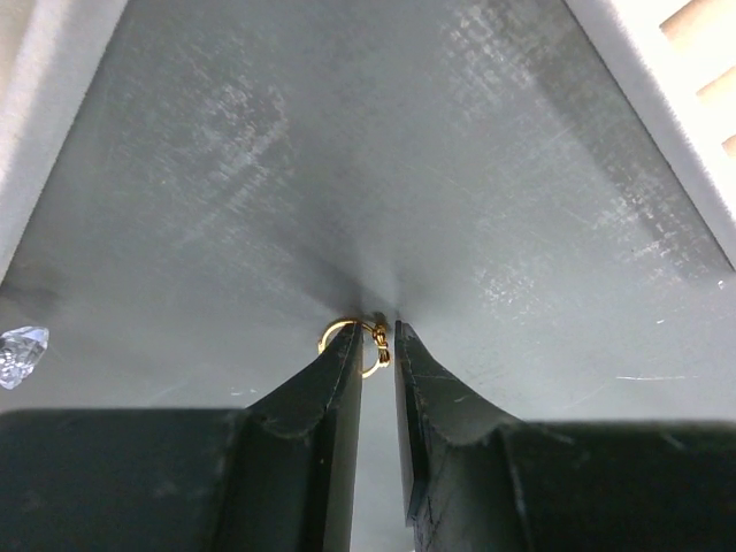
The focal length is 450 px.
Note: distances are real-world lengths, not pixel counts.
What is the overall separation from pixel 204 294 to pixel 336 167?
0.202 ft

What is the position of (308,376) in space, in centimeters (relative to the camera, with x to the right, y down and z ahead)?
(-1.4, 2.2, 9.9)

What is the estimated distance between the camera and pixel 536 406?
7.37 inches

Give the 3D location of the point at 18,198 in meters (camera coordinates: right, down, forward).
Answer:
(-0.077, -0.017, 0.096)

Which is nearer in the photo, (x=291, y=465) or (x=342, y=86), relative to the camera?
(x=291, y=465)

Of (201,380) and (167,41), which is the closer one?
(167,41)

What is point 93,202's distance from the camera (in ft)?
0.384

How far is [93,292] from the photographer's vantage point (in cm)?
13.8

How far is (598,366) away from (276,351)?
0.120 metres

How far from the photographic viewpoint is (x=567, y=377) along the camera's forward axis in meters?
0.174

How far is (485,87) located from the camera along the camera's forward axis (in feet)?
0.326

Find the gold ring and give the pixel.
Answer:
[335,331]

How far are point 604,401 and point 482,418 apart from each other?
0.138 m

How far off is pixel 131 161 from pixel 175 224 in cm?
2.0

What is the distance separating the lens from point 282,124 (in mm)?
104

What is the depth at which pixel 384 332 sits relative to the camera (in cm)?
15.3

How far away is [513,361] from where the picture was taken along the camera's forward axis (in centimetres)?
16.7

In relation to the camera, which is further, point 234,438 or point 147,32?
point 147,32
